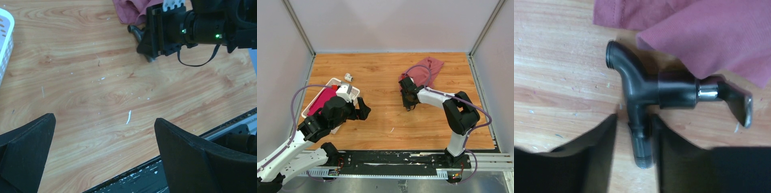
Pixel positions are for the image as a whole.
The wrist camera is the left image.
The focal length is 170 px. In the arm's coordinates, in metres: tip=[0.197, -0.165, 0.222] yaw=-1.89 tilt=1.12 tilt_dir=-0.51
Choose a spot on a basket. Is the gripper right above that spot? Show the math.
Basket: at (2, 60)
Spot straight below the gripper: (66, 127)
Error right in the image ≈ -0.111 m
Error up in the image ≈ 0.090 m
Image right, in the arm's axes = (cos(yaw), sin(yaw)) = (cos(-1.89), sin(-1.89)) = (-0.314, -0.949)
Image up, in the arm's axes = (-sin(yaw), cos(yaw)) = (0.949, -0.314)
Move = error right * image right + error up * image up = -0.111 * (-0.314, -0.949) + 0.090 * (0.949, -0.314) = (0.120, 0.077) m
New position = tip + move = (0.197, -0.165) + (0.120, 0.077) = (0.317, -0.088) m
Length of the move = sqrt(0.120^2 + 0.077^2) = 0.143 m
Lined up (within 0.02 m)? 0.143 >= 0.02, so no
